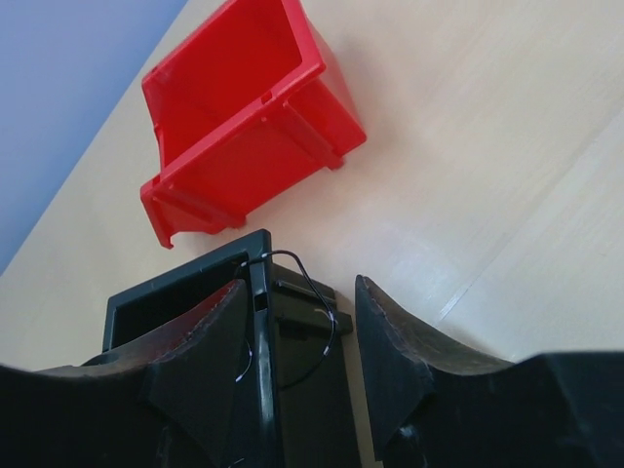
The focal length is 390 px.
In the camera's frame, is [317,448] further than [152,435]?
Yes

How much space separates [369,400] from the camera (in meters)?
0.119

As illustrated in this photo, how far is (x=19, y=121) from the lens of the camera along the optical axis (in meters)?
0.507

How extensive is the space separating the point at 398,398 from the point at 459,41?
0.781ft

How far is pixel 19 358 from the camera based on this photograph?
0.437 m

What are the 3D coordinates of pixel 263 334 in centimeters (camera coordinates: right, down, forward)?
(-2.0, 4.0, 15.5)

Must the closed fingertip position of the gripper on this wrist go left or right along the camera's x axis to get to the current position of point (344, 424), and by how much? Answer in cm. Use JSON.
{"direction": "right", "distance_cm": 2.0}

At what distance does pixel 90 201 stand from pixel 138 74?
0.182m

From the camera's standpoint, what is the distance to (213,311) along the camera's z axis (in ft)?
0.346

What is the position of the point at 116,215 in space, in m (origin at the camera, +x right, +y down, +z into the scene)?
(-0.215, -0.022, 0.417)

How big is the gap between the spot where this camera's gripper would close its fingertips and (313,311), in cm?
4.5

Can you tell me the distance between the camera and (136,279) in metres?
0.355

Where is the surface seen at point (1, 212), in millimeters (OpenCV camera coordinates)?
(-454, -35, 553)

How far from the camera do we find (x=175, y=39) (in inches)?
18.88

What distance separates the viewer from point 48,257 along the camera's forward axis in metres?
0.483

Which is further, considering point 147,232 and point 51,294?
point 51,294

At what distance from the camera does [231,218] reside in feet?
0.923

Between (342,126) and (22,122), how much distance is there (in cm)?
49.9

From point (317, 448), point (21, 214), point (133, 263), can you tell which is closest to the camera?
point (317, 448)

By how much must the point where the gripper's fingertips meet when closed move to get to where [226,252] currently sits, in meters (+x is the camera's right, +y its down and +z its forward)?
(-0.036, -0.012, 0.032)

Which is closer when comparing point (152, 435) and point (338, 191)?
point (152, 435)

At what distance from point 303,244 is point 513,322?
0.436ft

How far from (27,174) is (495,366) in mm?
662

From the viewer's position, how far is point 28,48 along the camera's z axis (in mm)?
472

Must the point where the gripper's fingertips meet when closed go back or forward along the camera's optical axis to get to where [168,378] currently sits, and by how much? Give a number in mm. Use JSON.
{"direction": "back", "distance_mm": 80}

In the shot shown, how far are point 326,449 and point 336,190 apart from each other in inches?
6.04

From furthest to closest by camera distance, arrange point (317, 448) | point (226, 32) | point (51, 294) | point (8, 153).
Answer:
1. point (8, 153)
2. point (51, 294)
3. point (226, 32)
4. point (317, 448)
